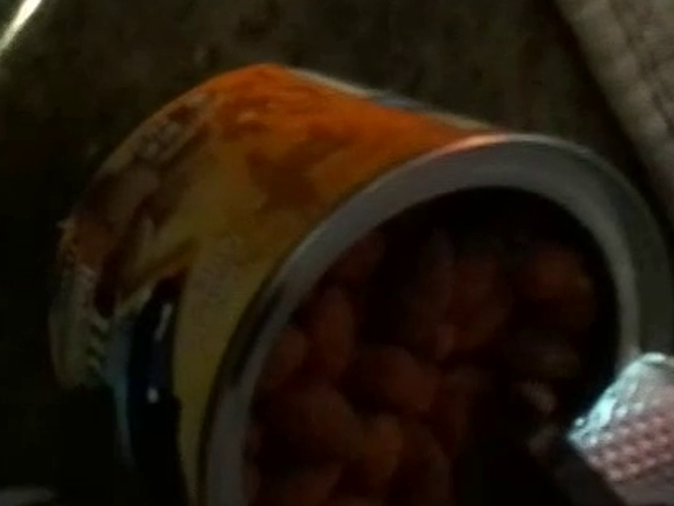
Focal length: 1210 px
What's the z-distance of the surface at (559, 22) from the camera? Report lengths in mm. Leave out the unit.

264

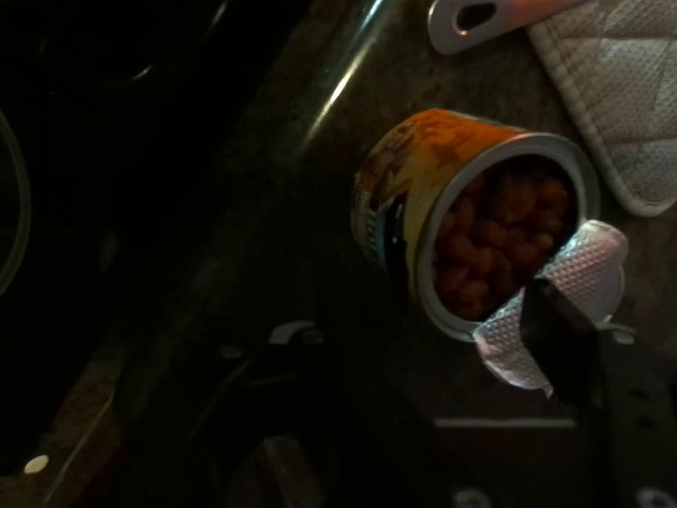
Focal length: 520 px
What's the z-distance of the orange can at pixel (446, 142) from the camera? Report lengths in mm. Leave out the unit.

195

